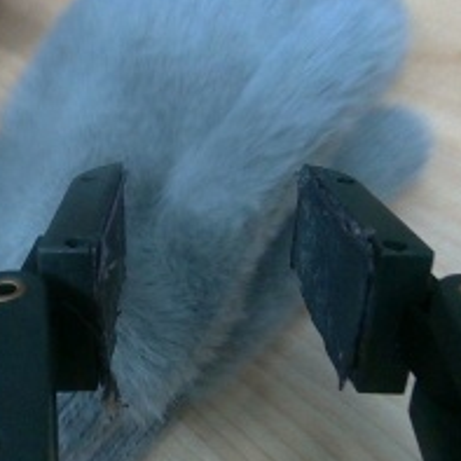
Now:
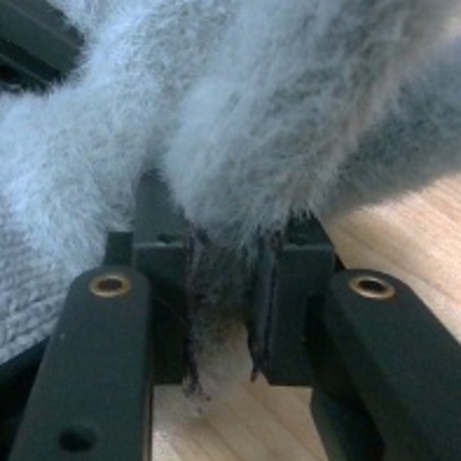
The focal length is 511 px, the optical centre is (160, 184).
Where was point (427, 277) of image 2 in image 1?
hidden
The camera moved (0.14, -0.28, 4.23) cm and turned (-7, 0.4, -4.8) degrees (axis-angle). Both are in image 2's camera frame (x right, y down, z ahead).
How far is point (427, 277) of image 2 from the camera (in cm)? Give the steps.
Same point in image 1: hidden, so can't triangulate
Depth by eye ≈ 11.9 cm
